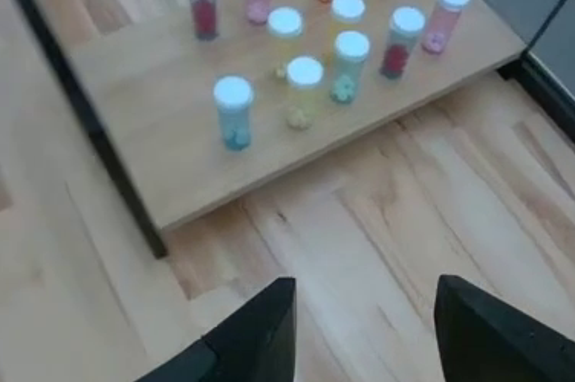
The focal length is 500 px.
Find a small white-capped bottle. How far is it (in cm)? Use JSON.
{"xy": [350, 42], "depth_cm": 38.8}
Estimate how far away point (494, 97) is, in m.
0.526
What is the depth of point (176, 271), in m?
0.400
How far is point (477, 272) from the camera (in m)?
0.434
